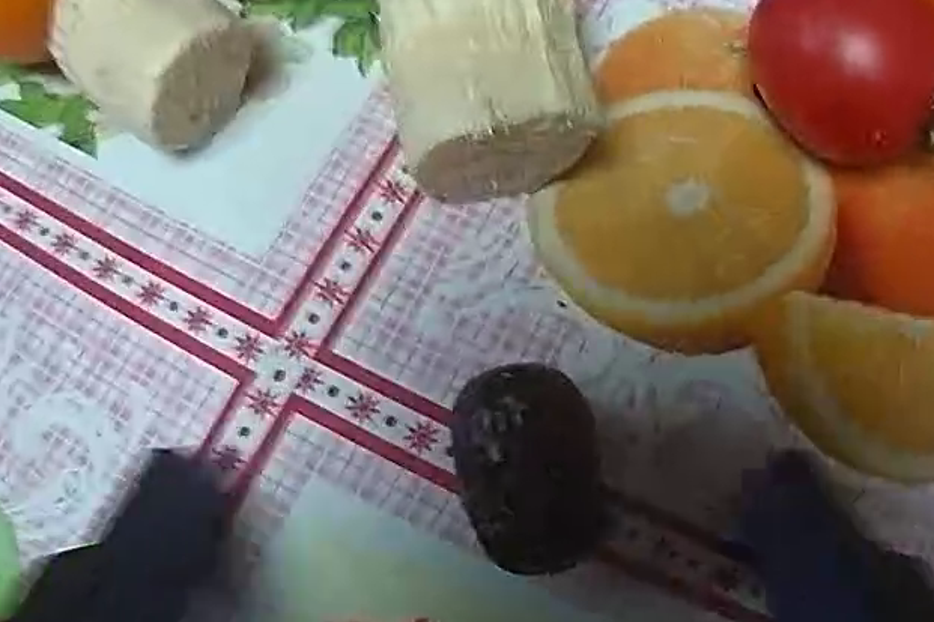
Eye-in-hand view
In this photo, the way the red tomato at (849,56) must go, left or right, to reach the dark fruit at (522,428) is left.
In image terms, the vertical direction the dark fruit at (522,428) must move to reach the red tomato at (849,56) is up.
